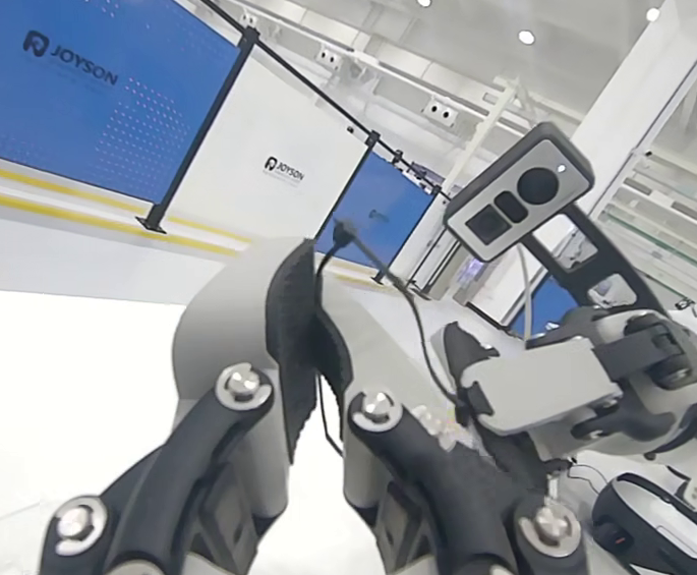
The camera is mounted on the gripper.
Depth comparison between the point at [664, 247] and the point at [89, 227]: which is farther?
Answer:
the point at [664, 247]
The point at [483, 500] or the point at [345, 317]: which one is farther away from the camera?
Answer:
the point at [345, 317]
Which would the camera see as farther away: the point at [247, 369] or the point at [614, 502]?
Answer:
the point at [614, 502]
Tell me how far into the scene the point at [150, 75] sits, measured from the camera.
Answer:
approximately 2.02 m
